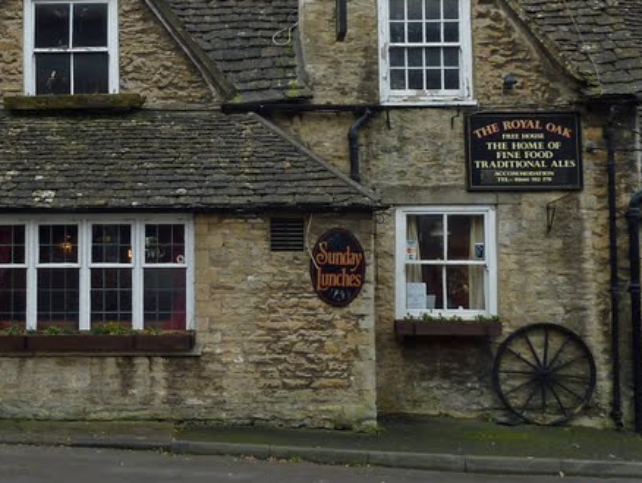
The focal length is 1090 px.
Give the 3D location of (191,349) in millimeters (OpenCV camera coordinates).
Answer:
(-1668, 1373, 14046)

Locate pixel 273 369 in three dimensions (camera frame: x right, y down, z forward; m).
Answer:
(-0.62, 1.63, 14.16)

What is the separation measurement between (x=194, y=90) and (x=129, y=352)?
13.6ft

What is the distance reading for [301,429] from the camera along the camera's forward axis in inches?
552

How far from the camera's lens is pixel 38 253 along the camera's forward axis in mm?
14216

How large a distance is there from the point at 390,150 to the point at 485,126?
1.37 meters

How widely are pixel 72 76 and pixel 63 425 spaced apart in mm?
5211

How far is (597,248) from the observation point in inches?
623

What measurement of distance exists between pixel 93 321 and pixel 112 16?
463 centimetres

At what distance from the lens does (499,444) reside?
1389 cm

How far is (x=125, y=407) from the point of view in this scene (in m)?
14.0

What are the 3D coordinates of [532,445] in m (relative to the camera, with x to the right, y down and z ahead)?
(2.56, 2.48, 13.97)

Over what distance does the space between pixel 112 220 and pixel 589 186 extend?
669 cm

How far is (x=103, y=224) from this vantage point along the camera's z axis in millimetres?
14275

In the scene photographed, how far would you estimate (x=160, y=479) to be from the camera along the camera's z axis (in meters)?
11.2

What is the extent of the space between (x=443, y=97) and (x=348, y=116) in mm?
1408

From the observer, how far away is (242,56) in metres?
16.1

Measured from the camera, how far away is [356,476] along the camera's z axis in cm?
1207
